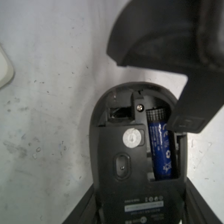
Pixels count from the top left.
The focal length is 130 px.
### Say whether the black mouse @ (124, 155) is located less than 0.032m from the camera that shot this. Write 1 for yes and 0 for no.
0

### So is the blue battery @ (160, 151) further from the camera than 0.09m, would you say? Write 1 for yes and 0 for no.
0

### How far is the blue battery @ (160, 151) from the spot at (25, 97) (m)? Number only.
0.106

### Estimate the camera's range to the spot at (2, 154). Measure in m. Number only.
0.107

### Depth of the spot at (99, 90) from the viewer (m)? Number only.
0.104

